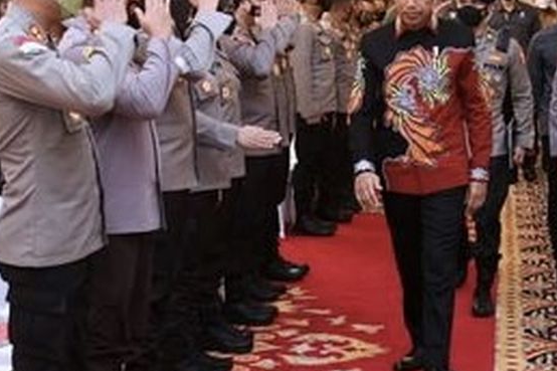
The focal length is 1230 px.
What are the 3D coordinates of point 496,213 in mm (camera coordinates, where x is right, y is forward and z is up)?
(1004, 5852, -130)

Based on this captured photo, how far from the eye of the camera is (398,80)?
4425mm

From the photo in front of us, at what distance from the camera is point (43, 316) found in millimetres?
3165

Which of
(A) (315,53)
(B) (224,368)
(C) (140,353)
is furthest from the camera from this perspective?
(A) (315,53)

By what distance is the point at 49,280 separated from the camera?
10.4ft

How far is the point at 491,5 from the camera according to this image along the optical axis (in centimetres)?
591

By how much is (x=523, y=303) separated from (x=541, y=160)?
14.5 ft

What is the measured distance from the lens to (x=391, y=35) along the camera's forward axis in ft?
14.8

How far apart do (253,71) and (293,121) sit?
5.98 ft

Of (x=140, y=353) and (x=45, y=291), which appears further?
(x=140, y=353)

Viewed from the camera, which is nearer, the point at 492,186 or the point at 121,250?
the point at 121,250

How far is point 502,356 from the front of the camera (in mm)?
5052

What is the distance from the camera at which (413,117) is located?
4395mm

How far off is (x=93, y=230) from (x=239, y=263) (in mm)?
2522

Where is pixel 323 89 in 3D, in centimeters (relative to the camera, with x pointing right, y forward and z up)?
(28, 789, 61)

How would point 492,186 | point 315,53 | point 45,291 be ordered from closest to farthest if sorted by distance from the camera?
point 45,291, point 492,186, point 315,53

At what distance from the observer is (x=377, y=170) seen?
4.56m

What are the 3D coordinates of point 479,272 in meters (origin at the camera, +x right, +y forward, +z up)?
(0.93, 5.85, -0.41)

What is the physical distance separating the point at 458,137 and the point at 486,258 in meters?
1.56

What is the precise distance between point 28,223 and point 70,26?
0.68m

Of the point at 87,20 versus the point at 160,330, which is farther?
the point at 160,330

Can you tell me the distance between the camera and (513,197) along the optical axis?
30.9ft

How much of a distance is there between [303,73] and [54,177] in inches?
184
